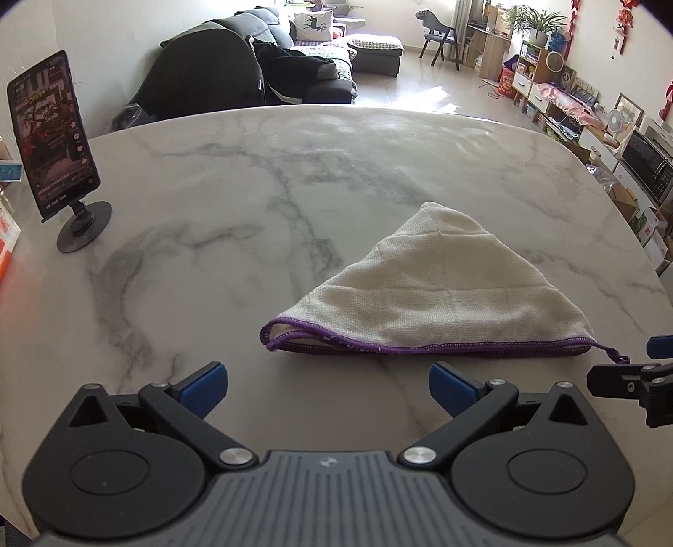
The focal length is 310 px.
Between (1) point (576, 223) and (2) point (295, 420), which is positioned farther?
(1) point (576, 223)

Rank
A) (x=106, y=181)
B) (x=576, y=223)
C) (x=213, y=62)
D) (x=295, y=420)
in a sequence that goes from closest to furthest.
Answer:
(x=295, y=420) → (x=576, y=223) → (x=106, y=181) → (x=213, y=62)

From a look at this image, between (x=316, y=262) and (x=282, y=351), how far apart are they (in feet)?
0.258

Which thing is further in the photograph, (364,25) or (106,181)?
(364,25)

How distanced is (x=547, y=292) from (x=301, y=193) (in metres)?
0.239

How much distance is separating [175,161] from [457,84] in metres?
3.579

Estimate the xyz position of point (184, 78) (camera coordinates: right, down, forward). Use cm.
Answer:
(-48.1, -70.7, 79.0)

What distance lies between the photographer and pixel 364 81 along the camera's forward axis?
2.500 m

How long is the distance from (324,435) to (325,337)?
5.9 cm

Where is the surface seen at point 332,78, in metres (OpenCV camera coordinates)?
(0.014, -0.824, 1.021)

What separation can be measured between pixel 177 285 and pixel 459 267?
22.0 centimetres

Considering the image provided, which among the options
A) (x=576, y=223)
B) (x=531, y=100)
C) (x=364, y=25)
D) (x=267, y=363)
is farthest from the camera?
(x=364, y=25)

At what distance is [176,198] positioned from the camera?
0.296 metres

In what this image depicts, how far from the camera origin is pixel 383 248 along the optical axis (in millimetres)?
223

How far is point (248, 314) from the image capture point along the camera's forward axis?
0.218 meters

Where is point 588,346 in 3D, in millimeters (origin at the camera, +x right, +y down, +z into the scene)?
(213, 46, 188)

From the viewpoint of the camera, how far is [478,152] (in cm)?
35.8

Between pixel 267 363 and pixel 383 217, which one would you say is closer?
pixel 267 363

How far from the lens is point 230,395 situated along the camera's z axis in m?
0.183

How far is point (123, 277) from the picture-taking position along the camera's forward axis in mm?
236

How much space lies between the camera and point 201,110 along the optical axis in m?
0.847

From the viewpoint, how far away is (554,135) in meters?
1.920

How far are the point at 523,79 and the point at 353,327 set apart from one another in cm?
356.4
